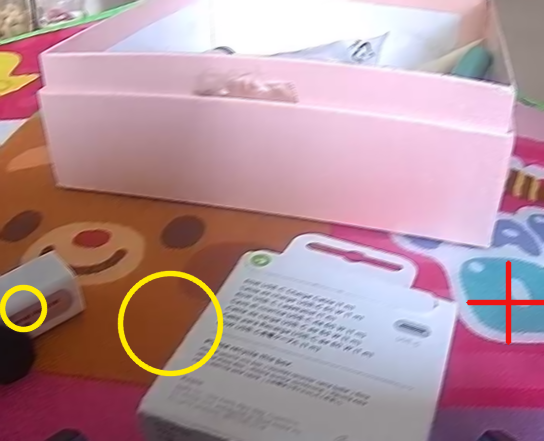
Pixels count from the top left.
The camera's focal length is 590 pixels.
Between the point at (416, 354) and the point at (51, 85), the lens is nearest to the point at (416, 354).
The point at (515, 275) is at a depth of 0.21 metres.
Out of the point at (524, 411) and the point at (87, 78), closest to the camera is the point at (524, 411).
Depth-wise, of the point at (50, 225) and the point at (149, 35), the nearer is the point at (50, 225).
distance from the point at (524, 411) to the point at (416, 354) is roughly 0.05 metres
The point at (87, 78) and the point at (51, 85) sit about 0.02 metres from each other.
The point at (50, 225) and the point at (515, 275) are 0.19 metres apart.
